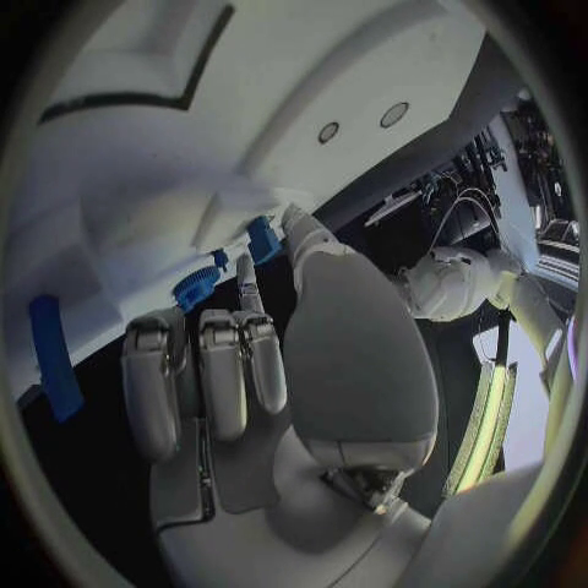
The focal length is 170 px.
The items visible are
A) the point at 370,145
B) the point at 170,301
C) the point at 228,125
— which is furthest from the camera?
the point at 170,301

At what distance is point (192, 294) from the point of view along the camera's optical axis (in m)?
0.178

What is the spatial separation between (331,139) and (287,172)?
31mm

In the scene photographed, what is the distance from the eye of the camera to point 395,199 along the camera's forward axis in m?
1.138

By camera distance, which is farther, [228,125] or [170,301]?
[170,301]

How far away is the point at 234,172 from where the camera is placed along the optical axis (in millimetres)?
73

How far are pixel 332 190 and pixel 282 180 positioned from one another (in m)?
0.098

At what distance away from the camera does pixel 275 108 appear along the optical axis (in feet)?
0.165

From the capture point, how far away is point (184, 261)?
0.127 m

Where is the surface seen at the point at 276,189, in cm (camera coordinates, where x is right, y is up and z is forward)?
(-0.9, 5.7, 10.4)

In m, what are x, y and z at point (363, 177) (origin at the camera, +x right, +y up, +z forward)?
(0.095, 0.121, 0.181)

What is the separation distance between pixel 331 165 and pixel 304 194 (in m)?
0.034

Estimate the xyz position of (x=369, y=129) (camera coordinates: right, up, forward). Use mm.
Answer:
(52, 86, 80)

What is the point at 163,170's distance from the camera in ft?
0.148

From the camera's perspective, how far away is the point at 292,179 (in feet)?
0.337

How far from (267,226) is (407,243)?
2.303 meters

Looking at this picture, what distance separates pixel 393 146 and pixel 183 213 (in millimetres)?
190

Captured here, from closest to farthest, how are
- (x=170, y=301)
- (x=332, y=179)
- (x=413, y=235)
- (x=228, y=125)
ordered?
(x=228, y=125) → (x=332, y=179) → (x=170, y=301) → (x=413, y=235)

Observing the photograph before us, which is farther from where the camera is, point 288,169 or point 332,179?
point 332,179

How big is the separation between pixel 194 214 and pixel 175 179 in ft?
0.100

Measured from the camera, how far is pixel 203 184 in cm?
6.8

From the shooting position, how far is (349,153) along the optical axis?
0.103 meters
